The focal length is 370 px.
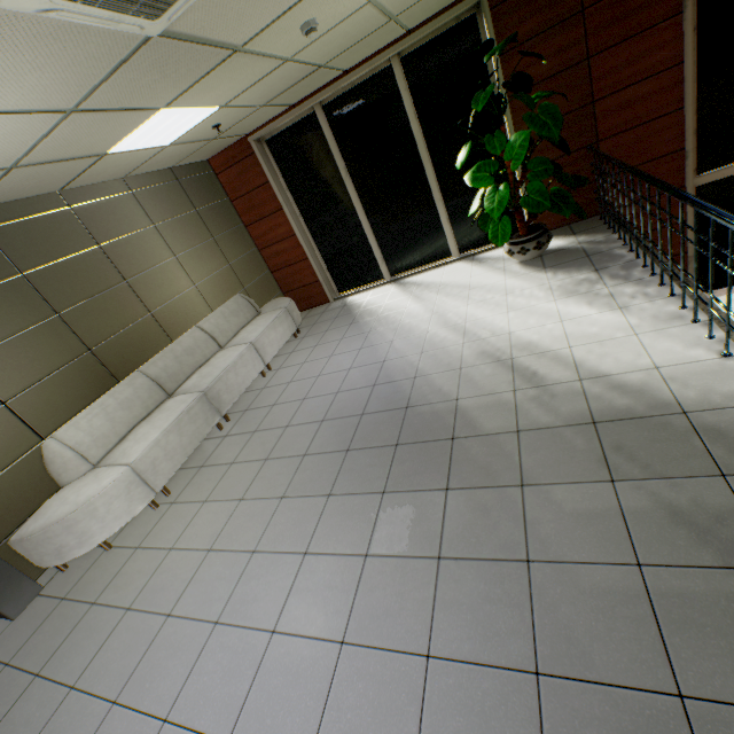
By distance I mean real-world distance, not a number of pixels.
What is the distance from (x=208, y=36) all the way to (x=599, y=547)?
4194 mm

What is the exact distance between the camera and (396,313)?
5.75 m

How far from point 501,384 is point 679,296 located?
1.78 meters

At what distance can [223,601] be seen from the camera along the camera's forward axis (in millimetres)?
2600

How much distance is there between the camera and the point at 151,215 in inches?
217

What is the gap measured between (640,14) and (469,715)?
6984mm

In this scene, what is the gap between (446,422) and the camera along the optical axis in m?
3.18

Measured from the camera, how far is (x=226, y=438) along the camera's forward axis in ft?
15.2

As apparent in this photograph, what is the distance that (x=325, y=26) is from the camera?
355cm

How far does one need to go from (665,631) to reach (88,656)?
3630 mm

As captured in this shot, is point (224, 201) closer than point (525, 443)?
No

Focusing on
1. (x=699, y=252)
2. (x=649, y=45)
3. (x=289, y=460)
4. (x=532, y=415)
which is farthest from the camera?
(x=699, y=252)

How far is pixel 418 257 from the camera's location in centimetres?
696

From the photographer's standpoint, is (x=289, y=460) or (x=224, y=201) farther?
(x=224, y=201)

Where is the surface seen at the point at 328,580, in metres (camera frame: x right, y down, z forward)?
(-0.25, 1.39, 2.39)

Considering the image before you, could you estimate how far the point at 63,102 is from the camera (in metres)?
2.62

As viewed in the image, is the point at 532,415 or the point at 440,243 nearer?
the point at 532,415

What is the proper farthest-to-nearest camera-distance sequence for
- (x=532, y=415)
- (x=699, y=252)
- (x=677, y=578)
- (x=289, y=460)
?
(x=699, y=252) > (x=289, y=460) > (x=532, y=415) > (x=677, y=578)

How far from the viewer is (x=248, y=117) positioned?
17.5 ft

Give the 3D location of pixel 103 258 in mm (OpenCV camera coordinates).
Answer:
(-3418, -1407, 4766)

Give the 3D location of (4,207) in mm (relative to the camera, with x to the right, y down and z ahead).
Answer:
(-3898, -1718, 3941)

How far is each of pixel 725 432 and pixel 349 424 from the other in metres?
2.80

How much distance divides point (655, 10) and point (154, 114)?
5822 mm
